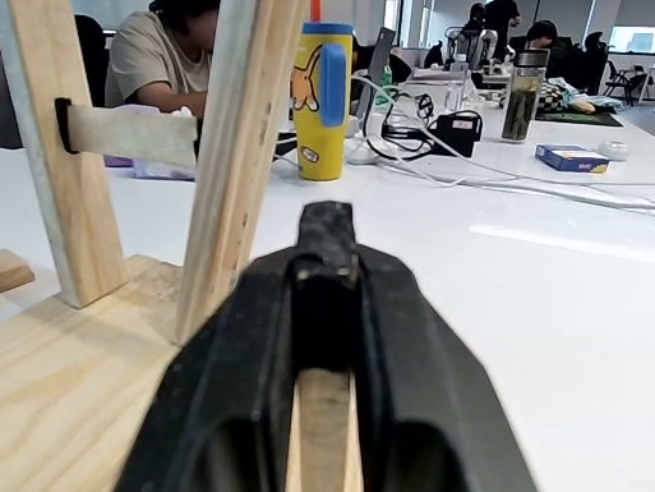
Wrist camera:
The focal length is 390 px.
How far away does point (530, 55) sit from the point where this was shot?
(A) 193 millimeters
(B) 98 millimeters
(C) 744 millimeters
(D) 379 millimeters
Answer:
C
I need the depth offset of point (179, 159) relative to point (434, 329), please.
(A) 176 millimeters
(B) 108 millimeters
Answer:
B
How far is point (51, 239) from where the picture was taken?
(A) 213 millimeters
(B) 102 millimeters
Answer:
A
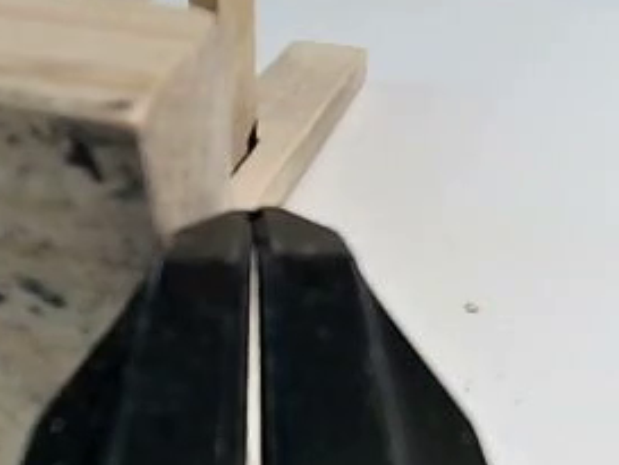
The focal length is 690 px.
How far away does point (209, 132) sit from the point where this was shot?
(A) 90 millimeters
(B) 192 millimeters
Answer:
A
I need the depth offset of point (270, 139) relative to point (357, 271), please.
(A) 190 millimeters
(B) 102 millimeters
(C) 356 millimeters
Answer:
A
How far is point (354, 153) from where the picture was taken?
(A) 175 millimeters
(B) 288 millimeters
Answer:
B
